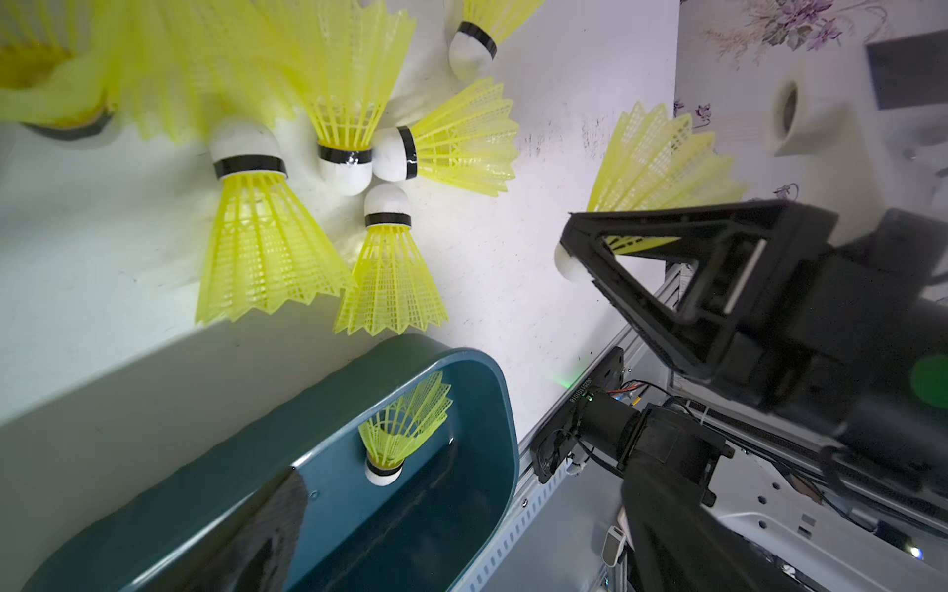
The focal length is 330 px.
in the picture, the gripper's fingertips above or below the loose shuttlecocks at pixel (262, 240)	below
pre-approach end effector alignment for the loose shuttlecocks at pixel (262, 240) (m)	0.082 left; 0.046 up
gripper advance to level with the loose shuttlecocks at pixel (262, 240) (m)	0.063
